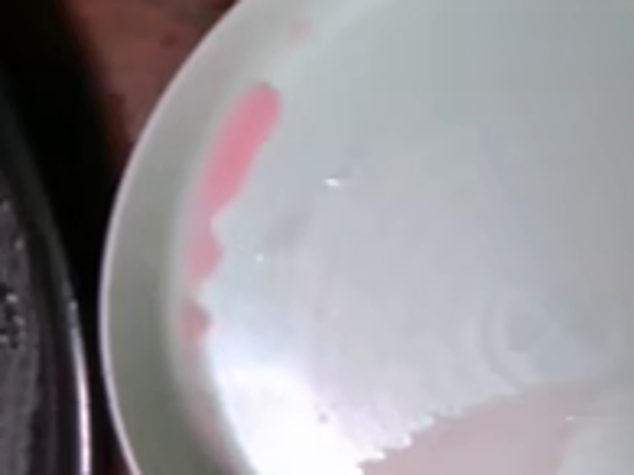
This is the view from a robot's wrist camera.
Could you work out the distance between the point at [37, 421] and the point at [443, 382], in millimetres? approx 97 millimetres
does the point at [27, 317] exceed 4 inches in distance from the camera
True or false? true
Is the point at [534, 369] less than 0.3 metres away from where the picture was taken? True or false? true
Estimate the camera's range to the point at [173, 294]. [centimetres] About 23.4 centimetres.
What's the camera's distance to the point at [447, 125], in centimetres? The camera is 21.9 centimetres from the point at [447, 125].
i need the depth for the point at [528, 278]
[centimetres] It's about 22.7 centimetres away.
